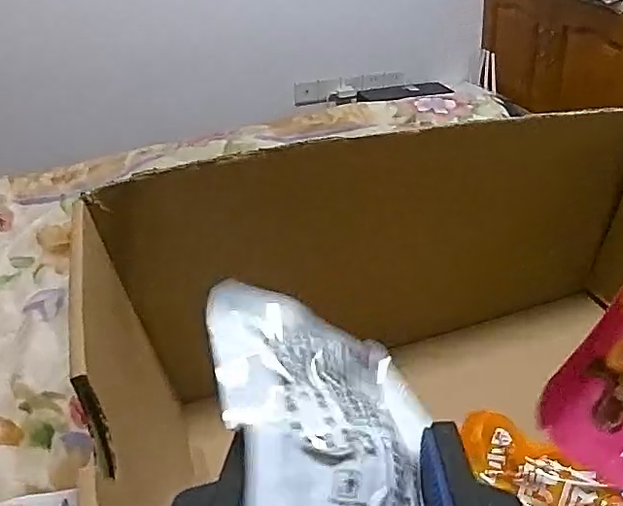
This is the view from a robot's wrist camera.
Question: Looking at this photo, what's the depth of point x=246, y=69, in millimeters?
Answer: 1918 mm.

Question: Need depth of point x=371, y=448 from the camera. Measure in millimeters.
Answer: 113 mm, roughly.

Question: What's the camera depth reading for point x=398, y=260, in millimeters?
Answer: It's about 290 mm away.

